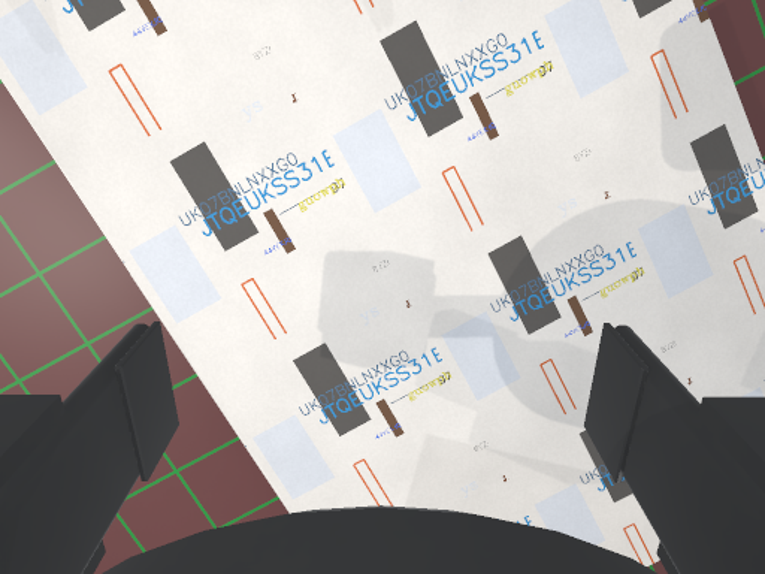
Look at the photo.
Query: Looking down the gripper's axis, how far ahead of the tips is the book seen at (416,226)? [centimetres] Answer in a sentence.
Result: To be level with the book seen at (416,226), the gripper must still advance 5.7 cm.
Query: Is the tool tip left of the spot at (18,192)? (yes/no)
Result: No.
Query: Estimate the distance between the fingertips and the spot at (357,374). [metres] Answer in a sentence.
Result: The Euclidean distance from the gripper fingertips to the spot at (357,374) is 0.056 m.
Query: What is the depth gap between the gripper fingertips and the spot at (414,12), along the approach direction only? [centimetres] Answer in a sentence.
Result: The along-axis distance from the fingertips to the spot at (414,12) works out to 6.8 cm.
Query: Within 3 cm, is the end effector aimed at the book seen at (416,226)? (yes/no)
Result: Yes.
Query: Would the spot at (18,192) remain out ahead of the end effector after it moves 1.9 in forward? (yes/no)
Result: Yes.
